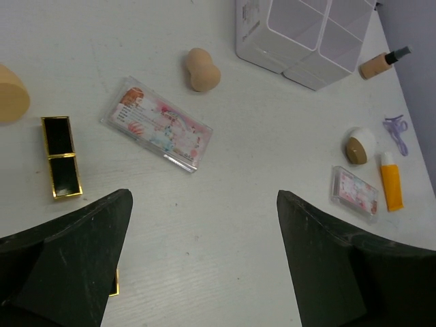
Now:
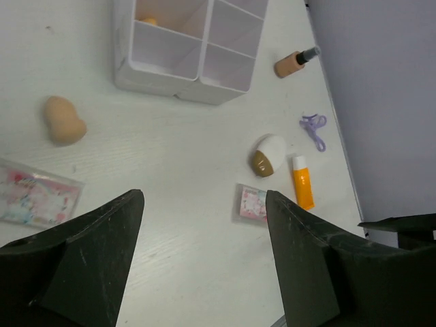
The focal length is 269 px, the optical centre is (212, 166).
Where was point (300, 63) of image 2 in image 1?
[388, 63]
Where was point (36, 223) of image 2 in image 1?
[175, 154]
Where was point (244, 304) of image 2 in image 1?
hidden
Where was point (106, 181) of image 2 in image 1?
[227, 134]
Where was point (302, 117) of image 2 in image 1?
[385, 119]
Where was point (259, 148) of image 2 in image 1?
[353, 136]
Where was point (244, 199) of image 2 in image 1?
[342, 181]
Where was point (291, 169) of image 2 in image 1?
[378, 165]
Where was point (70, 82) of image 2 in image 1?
[203, 44]
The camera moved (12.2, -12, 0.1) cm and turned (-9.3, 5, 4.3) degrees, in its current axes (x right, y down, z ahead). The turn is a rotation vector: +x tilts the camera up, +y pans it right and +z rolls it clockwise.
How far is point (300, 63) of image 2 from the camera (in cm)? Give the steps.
In image 1: (388, 63)
Lens distortion: small
With the camera's turn undone = (388, 63) rotated by (9.3, -5, -4.3) degrees = (359, 3)
Parallax in y = 3 − 63 = -60 px
Pixels from centre = 3 − 166 = -163 px
Depth = (focal length × move down − pixels from centre × move ahead) / parallax = (269 × (-12) − (-163) × 0.1) / (-60) = (-3228 − (-16.3)) / (-60) = -3211.7 / (-60) = 53.5 cm
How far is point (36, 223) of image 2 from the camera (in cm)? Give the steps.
In image 1: (175, 154)
Lens distortion: small
With the camera's turn undone = (175, 154) rotated by (9.3, -5, -4.3) degrees = (147, 113)
Parallax in x = 147 − 36 = 111 px
Pixels from centre = 147 − 212 = -65 px
Depth = (focal length × move right − pixels from centre × move ahead) / parallax = (269 × 12.2 − (-65) × 0.1) / 111 = (3281.8 − (-6.5)) / 111 = 3288.3 / 111 = 29.6 cm
